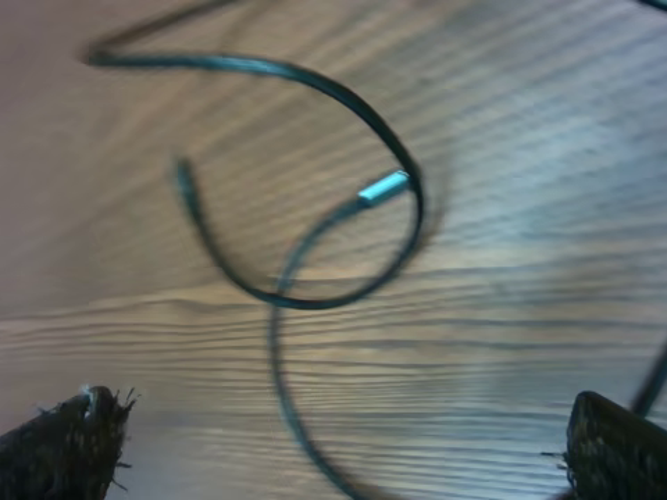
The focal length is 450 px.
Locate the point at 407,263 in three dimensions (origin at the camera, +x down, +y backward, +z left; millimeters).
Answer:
(6, -206, -34)

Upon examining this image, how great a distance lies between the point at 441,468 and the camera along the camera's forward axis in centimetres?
20.1

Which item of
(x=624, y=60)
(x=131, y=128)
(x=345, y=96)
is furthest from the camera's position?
(x=131, y=128)

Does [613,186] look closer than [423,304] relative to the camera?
Yes

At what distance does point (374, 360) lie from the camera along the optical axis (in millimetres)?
215

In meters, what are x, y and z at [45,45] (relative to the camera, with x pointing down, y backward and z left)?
(-0.148, -0.331, 0.208)

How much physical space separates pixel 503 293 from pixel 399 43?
4.79 inches

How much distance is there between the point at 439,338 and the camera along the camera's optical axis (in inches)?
7.87

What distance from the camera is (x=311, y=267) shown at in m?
0.230

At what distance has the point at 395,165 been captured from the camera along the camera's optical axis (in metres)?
0.207

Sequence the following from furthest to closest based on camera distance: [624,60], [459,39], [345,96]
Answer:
1. [345,96]
2. [459,39]
3. [624,60]

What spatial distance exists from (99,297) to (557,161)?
0.289m

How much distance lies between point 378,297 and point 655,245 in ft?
0.372

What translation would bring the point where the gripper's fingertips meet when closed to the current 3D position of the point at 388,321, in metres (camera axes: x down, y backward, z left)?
(-0.001, -0.116, -0.022)

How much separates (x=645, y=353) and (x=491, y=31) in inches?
5.60

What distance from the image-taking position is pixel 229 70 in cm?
25.1

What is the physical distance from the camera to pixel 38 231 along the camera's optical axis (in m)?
0.341

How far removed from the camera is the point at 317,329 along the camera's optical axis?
0.754 feet

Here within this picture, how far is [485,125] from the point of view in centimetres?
18.8

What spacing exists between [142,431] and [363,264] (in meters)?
0.191

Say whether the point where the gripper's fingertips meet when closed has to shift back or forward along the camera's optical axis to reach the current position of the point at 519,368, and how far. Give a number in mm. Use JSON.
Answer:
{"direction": "forward", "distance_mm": 90}

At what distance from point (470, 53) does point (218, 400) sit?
223 mm

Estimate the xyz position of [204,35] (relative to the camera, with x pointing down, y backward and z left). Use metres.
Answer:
(-0.123, -0.259, 0.073)

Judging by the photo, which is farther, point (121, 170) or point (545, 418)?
point (121, 170)

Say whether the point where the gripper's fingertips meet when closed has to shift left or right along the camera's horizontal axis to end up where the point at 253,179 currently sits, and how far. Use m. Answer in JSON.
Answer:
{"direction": "left", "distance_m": 0.047}

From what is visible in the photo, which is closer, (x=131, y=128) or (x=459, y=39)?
(x=459, y=39)

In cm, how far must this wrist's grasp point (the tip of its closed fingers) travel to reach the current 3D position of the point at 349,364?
12.9
